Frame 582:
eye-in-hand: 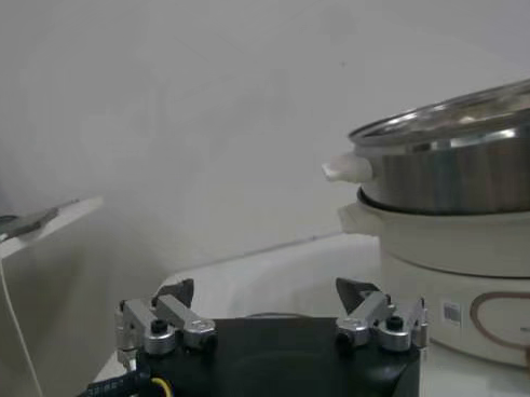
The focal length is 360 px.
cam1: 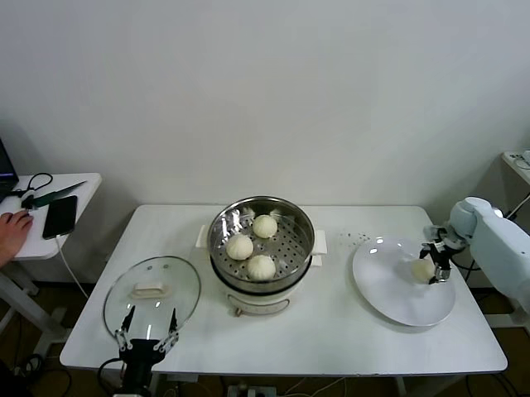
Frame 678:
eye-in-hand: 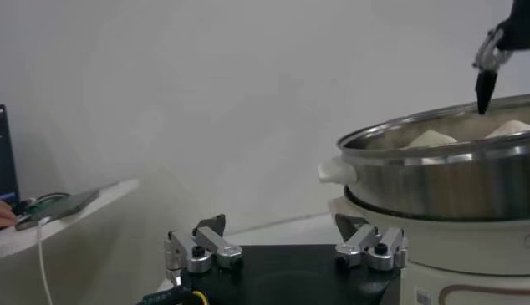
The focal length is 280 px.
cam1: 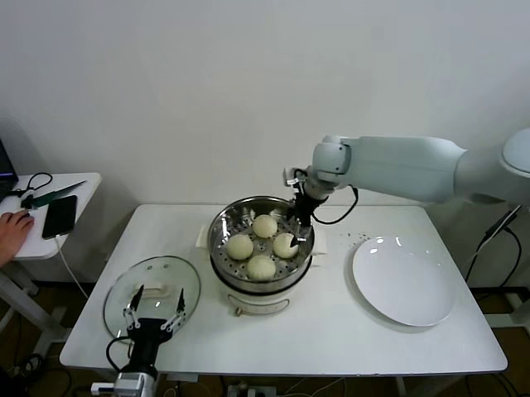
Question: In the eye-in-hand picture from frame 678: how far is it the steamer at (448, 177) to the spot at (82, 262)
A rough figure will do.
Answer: 0.93 m

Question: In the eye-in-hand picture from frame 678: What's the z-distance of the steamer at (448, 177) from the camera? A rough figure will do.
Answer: 0.24 m

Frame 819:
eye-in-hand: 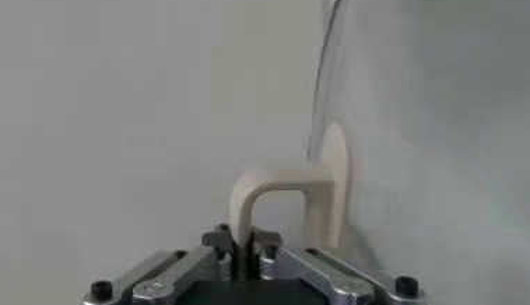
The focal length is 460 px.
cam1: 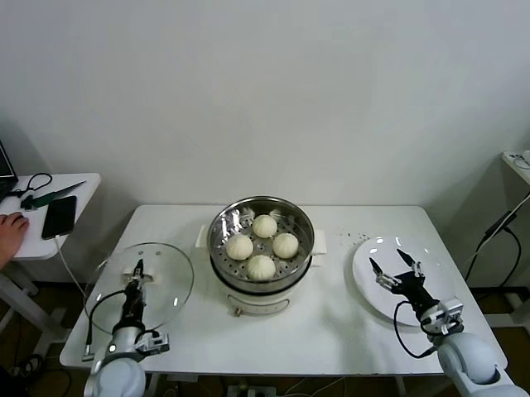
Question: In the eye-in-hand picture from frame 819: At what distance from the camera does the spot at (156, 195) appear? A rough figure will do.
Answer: 0.63 m

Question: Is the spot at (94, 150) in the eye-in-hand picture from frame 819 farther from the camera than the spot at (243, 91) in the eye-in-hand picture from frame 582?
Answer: No

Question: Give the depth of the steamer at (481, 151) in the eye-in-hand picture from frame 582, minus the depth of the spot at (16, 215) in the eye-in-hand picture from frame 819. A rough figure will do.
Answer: -0.35 m

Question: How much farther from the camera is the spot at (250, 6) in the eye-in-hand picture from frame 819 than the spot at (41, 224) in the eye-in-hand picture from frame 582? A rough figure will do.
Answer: 0.11 m

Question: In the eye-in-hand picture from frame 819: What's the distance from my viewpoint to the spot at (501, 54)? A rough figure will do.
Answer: 0.27 m

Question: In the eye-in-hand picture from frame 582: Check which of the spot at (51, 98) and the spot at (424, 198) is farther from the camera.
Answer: The spot at (51, 98)

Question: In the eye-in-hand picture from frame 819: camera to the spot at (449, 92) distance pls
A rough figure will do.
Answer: 0.34 m

